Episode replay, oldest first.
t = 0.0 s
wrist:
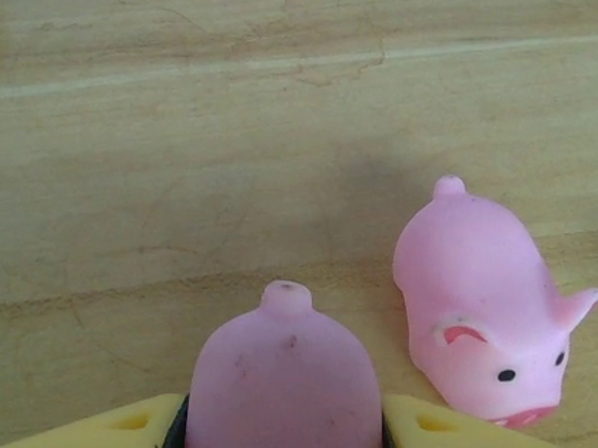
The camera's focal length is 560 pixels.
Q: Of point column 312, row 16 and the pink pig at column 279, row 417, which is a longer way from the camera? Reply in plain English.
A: When point column 312, row 16 and the pink pig at column 279, row 417 are compared by camera distance, the farther is point column 312, row 16.
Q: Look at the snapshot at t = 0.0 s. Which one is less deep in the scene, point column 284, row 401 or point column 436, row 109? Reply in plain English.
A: For point column 284, row 401 versus point column 436, row 109, closer to the camera is point column 284, row 401.
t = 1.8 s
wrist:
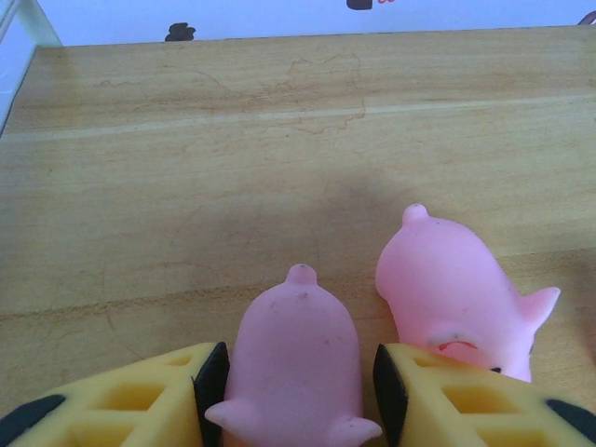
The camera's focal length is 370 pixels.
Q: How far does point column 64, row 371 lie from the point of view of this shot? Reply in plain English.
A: Point column 64, row 371 is at a depth of 10cm.
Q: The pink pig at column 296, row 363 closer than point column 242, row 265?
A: yes
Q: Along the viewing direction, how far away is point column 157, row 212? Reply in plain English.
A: Relative to the camera, point column 157, row 212 sits at a depth of 12cm.
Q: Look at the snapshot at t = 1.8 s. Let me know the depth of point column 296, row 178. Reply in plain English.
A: In camera coordinates, point column 296, row 178 has a depth of 13cm.
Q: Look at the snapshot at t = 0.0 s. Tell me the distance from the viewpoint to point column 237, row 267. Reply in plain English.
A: From the lens, point column 237, row 267 is about 14cm away.
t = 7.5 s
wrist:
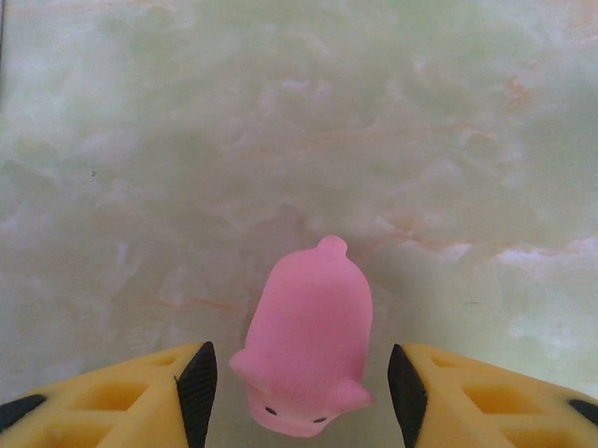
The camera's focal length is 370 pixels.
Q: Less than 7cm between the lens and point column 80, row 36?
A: no
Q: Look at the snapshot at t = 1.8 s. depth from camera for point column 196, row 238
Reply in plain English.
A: Seen from the camera, point column 196, row 238 lies at a depth of 12cm.
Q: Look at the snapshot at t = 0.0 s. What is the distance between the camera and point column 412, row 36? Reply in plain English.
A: The camera is separated from point column 412, row 36 by 18cm.
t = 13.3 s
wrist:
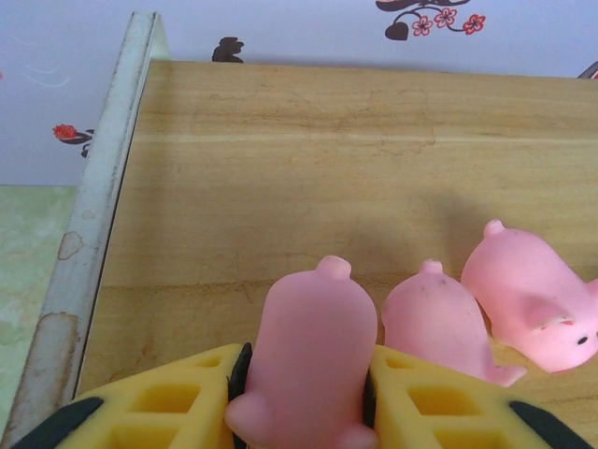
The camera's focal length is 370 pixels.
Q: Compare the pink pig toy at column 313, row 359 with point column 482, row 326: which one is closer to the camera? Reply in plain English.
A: Between the pink pig toy at column 313, row 359 and point column 482, row 326, the one that comes first in depth is the pink pig toy at column 313, row 359.
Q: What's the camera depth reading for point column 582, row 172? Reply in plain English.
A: As far as I can tell, point column 582, row 172 is 18cm from the camera.
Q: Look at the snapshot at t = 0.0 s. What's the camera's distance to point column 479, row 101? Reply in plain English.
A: The camera sees point column 479, row 101 at a depth of 17cm.
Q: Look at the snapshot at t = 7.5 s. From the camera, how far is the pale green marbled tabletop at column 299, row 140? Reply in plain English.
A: Seen from the camera, the pale green marbled tabletop at column 299, row 140 lies at a depth of 12cm.
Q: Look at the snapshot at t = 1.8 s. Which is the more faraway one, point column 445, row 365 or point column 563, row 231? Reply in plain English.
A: Measured from the camera, the farther of point column 445, row 365 and point column 563, row 231 is point column 563, row 231.
